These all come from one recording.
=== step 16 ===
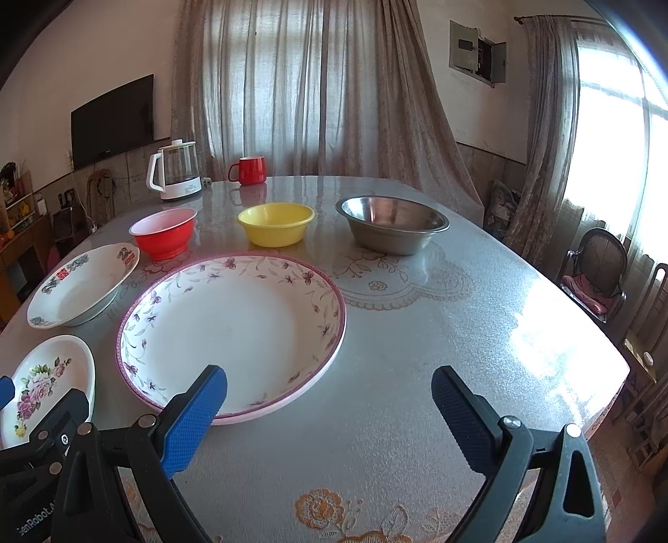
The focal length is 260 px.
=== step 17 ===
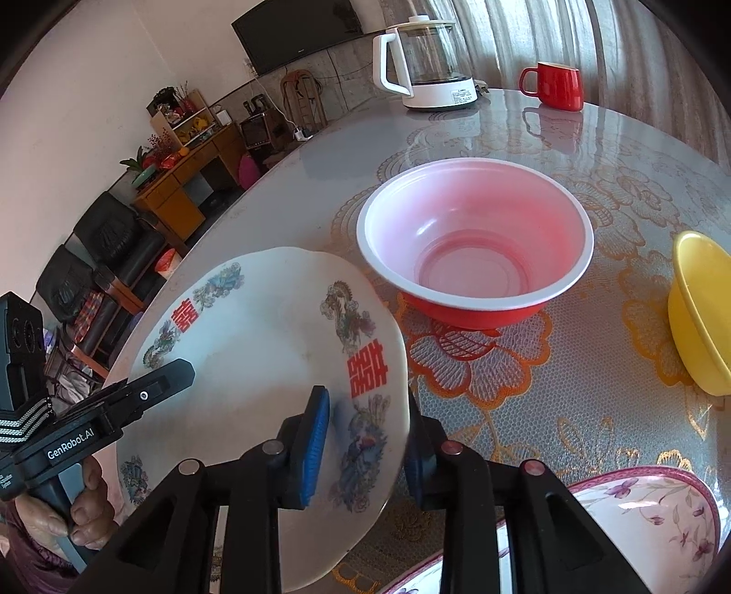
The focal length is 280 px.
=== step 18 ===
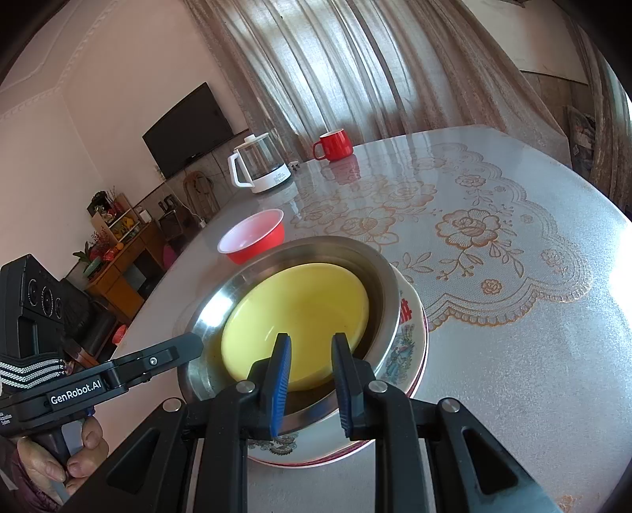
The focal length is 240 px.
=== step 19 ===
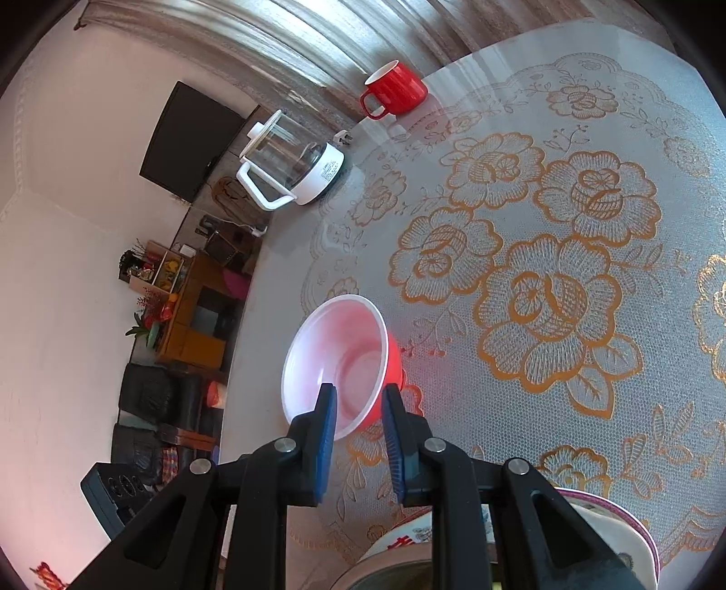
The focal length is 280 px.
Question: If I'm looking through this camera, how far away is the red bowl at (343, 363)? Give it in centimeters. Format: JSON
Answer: {"result_cm": 25.8}

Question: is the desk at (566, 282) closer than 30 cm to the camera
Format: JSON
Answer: {"result": true}

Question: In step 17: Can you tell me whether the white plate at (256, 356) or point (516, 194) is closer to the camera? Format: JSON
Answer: {"result": "point (516, 194)"}

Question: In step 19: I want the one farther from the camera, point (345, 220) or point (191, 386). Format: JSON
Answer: {"result": "point (191, 386)"}

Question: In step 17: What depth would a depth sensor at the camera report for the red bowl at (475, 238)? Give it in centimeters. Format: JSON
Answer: {"result_cm": 16.3}

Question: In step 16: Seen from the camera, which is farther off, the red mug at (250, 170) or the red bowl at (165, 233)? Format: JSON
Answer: {"result": "red mug"}

